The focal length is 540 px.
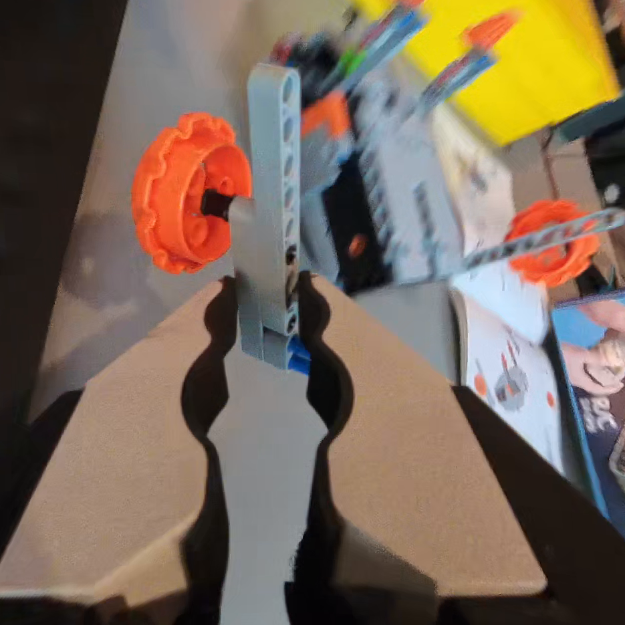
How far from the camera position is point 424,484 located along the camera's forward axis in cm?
7.7

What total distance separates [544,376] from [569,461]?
0.221ft

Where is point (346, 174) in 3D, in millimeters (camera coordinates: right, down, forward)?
(13, -58, 235)

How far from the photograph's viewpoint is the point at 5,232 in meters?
0.149

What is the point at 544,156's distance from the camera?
672 mm

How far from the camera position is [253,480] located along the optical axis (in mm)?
207

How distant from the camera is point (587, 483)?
1.387ft

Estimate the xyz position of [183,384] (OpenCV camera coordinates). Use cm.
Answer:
(-2.3, 1.3, 9.3)

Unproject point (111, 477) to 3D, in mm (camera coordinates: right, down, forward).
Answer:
(-29, 24, 75)

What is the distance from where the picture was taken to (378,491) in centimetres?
7.6

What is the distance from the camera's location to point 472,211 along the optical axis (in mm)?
426

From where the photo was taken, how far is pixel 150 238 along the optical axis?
5.29 inches

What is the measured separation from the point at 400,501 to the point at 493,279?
347 mm

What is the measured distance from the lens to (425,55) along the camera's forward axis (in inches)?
18.38
